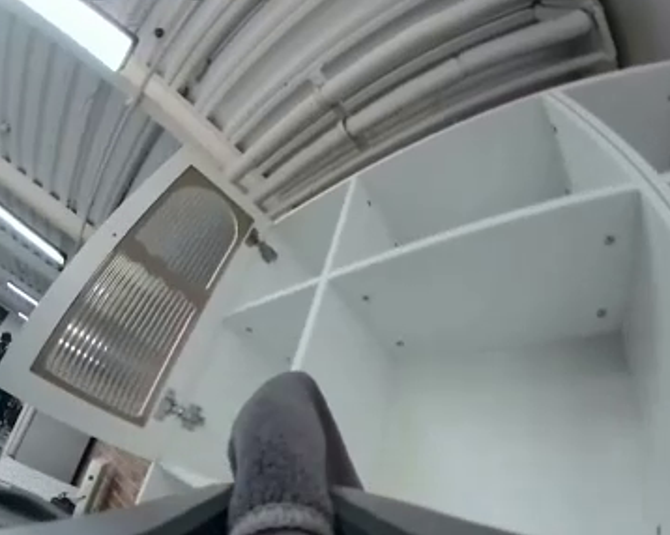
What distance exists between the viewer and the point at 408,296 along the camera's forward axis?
405 mm

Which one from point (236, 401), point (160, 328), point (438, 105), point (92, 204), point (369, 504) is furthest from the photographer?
point (92, 204)

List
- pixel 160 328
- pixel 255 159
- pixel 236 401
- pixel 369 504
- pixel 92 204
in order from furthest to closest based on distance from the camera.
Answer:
pixel 92 204, pixel 255 159, pixel 236 401, pixel 160 328, pixel 369 504

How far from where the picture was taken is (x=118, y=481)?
88.5 centimetres

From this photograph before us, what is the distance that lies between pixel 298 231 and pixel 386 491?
64.5 cm

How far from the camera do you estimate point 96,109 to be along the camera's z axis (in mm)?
1506

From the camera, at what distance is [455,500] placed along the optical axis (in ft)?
0.985

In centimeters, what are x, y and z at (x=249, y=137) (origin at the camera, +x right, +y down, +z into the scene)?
(-48.8, -81.0, 167.5)

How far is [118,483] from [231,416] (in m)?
1.201

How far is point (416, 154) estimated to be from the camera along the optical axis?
1.924 feet

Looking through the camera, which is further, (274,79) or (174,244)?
(274,79)

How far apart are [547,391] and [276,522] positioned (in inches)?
17.58

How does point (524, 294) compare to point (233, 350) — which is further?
point (233, 350)

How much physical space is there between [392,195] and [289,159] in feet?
2.981

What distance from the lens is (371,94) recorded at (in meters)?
1.145

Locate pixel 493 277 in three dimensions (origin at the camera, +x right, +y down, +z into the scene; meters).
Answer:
(0.199, 0.006, 0.347)

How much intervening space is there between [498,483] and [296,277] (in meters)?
0.668

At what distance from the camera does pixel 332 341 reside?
382 mm

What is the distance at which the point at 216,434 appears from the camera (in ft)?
1.474

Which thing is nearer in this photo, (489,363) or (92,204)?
(489,363)

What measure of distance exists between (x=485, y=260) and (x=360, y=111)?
42.53 inches

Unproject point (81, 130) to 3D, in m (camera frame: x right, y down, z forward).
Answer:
(-1.791, -1.163, 1.609)

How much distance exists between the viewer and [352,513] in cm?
6.7
